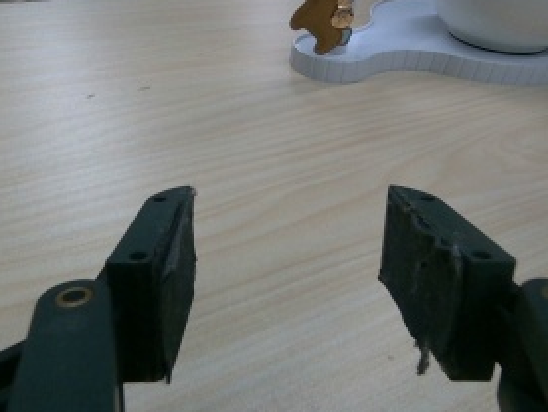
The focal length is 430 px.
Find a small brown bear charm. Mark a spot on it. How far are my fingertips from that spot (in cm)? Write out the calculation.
Where the fingertips would meet: at (291, 216), depth ≈ 11.4 cm
Small brown bear charm: at (323, 14), depth ≈ 27.5 cm
Forward = object depth - fingertip depth = 27.5 - 11.4 = 16.1 cm
Right of the fingertips ≈ 3.4 cm
Down from the fingertips ≈ -11.9 cm
Total distance = √(forward² + right² + down²) = √(16.1² + 3.4² + (-11.9)²) = 20.3 cm
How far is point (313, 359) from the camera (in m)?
0.14
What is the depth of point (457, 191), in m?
0.21
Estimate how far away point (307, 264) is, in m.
0.17
